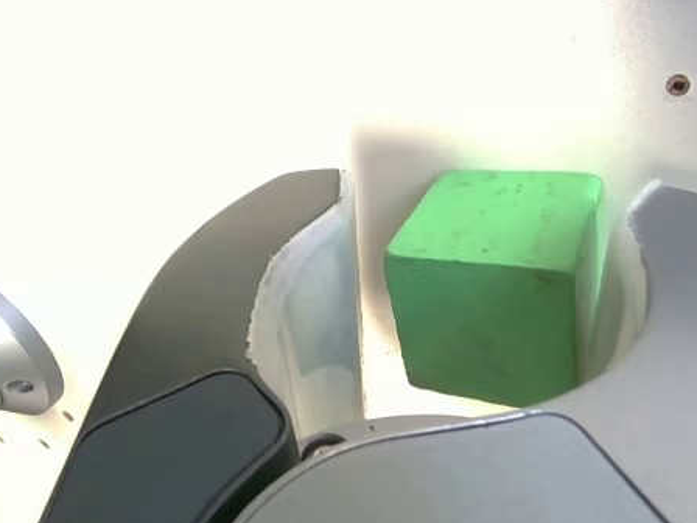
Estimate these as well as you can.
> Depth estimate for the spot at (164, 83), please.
0.187 m
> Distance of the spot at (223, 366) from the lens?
0.075 m
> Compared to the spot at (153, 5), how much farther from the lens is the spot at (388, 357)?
0.039 m
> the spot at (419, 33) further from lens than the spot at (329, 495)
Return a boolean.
True
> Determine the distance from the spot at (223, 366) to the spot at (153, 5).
0.136 m
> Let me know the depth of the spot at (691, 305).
0.073 m
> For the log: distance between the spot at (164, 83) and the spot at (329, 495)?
0.161 m
